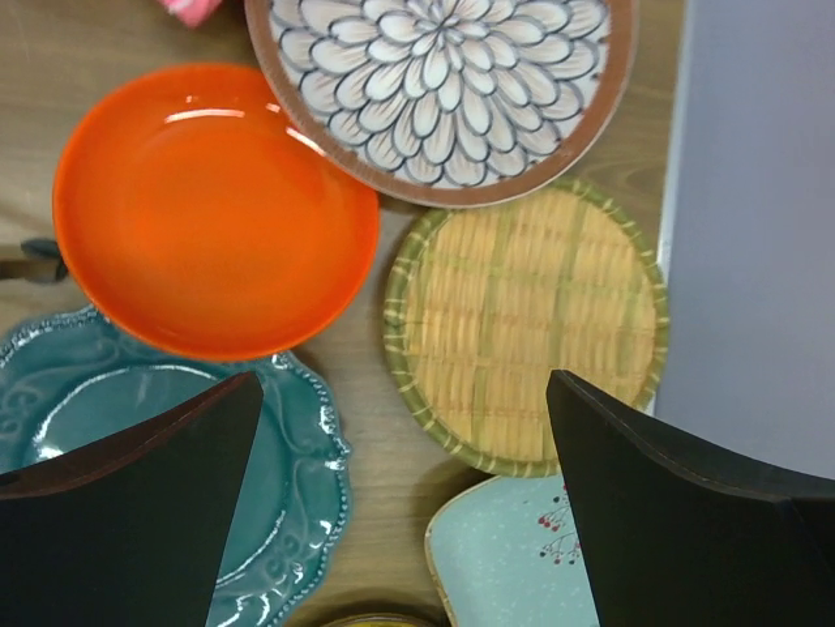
Operator: Are you pointing at the round glazed plate at x=450, y=103 closely enough that the miss is under 0.042 meters?
Robot: Yes
Operator: What is the remaining forward travel for the fingers to reach the round glazed plate at x=450, y=103?
Robot: ~0.196 meters
